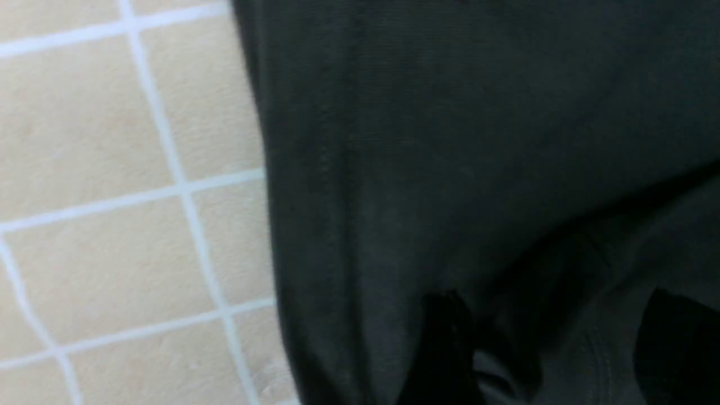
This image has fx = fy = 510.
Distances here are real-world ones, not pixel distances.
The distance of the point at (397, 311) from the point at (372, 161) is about 4.8 cm.
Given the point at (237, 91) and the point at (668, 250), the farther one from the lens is the point at (668, 250).
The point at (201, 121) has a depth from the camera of 12.3 cm.
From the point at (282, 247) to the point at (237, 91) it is 4.3 cm.
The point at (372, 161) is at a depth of 13.3 cm.
